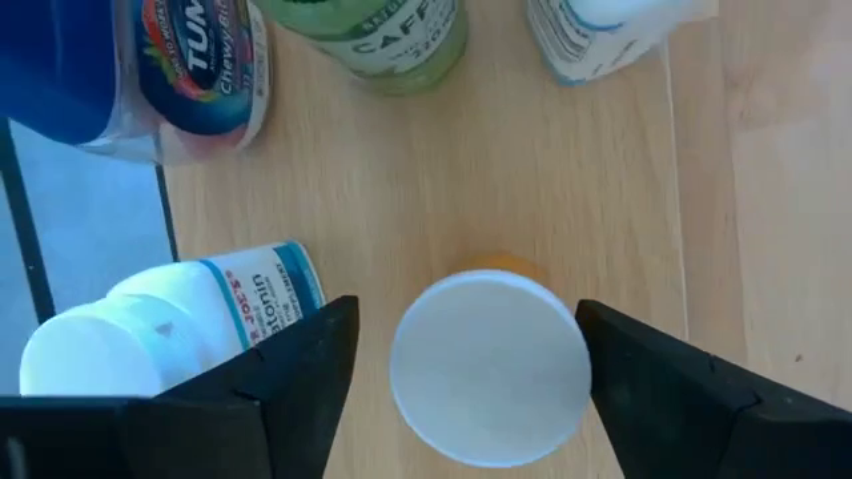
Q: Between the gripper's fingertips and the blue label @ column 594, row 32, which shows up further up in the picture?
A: The blue label @ column 594, row 32 is further up in the picture.
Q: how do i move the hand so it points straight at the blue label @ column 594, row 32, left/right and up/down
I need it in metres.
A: 0.03 m to the right and 0.07 m up to line up with the blue label @ column 594, row 32.
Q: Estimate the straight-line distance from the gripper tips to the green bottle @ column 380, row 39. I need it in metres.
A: The gap is 0.07 m.
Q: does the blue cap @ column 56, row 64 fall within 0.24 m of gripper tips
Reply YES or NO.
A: YES
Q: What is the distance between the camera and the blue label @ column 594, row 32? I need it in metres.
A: That's 0.10 m.
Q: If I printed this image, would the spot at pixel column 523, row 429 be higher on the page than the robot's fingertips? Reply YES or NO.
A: NO.
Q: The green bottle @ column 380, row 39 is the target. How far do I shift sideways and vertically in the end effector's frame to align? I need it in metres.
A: The in-plane displacement from the gripper axis to the green bottle @ column 380, row 39 amounts to 0.02 m to the left and 0.07 m up.
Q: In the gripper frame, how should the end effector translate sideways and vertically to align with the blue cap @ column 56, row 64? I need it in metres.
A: Aligning the claw with the blue cap @ column 56, row 64 in the end effector's frame takes 0.09 m to the left and 0.06 m up.
